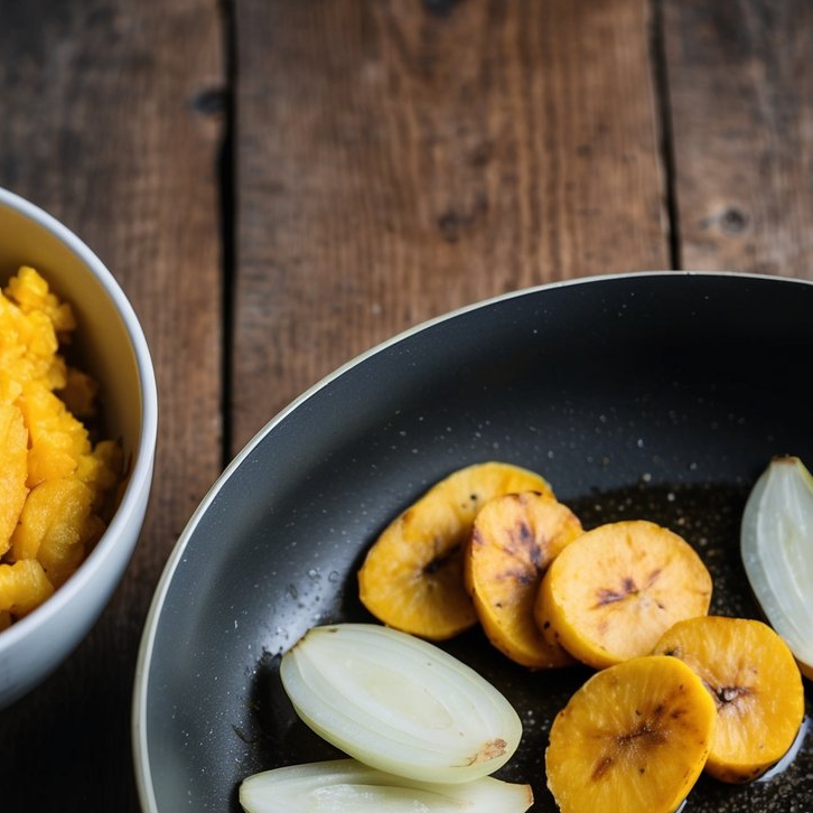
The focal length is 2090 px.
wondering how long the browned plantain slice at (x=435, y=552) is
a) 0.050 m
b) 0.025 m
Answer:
a) 0.050 m
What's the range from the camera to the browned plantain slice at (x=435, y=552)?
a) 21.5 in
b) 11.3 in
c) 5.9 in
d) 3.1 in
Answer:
a) 21.5 in
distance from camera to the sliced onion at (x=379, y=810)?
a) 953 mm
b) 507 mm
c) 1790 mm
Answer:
b) 507 mm
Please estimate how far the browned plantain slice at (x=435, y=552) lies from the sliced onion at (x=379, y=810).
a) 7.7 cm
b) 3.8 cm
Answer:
a) 7.7 cm
